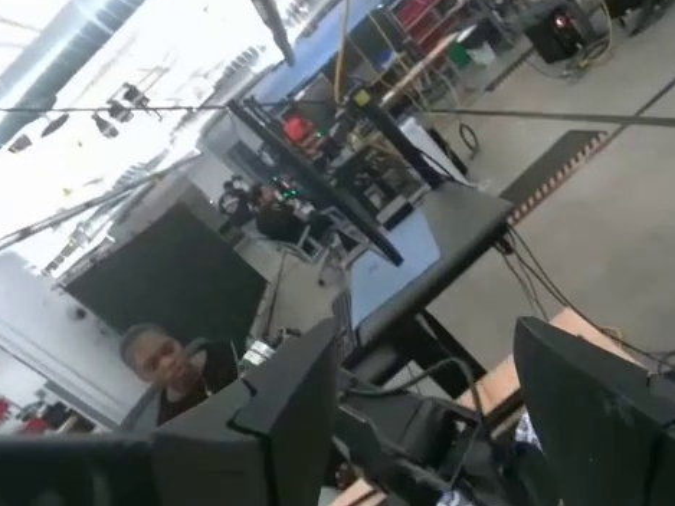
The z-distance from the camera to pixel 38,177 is 13.0 ft.
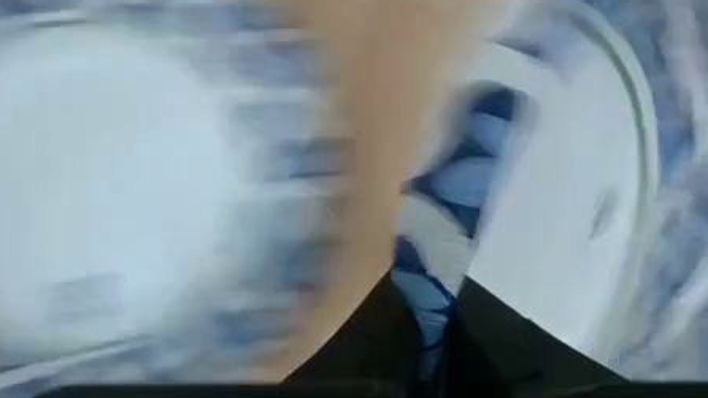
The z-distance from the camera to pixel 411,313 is 0.3 ft.
